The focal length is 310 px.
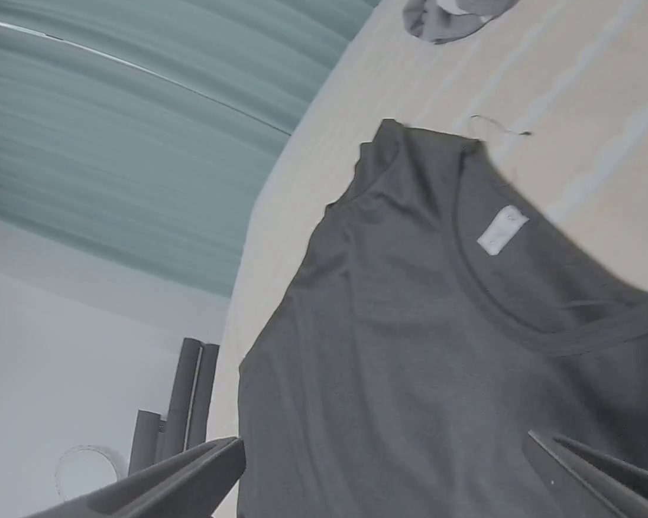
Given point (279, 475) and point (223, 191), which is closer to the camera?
point (279, 475)

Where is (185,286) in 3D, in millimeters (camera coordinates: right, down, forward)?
(-1210, 220, 2601)

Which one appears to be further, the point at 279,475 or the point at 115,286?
the point at 115,286

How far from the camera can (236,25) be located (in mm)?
1239

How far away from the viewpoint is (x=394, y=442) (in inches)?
7.80

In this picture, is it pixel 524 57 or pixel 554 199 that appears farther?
pixel 524 57

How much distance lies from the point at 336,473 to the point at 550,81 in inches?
15.06

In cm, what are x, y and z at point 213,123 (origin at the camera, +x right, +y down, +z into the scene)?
(-61.5, -73.4, 159.5)

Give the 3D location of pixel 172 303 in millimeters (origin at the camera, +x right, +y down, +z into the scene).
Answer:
(-1269, 351, 2444)

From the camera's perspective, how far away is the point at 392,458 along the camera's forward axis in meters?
0.193

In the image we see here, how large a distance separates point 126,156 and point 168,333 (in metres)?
1.361

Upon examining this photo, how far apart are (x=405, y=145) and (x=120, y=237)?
2.438 m

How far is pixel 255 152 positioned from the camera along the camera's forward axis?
1732 millimetres

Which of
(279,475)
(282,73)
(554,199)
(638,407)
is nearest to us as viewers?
(638,407)

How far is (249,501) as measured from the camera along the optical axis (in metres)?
0.408

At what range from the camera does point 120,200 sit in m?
1.900

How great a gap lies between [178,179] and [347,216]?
177.0 cm

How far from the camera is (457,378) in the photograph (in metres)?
0.170

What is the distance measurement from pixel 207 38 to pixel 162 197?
103.1 cm

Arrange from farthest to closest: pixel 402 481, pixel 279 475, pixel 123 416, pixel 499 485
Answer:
pixel 123 416
pixel 279 475
pixel 402 481
pixel 499 485

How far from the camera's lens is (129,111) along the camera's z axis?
1.495 metres

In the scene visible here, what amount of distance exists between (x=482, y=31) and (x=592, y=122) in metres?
0.231

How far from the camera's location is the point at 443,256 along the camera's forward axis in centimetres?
22.0
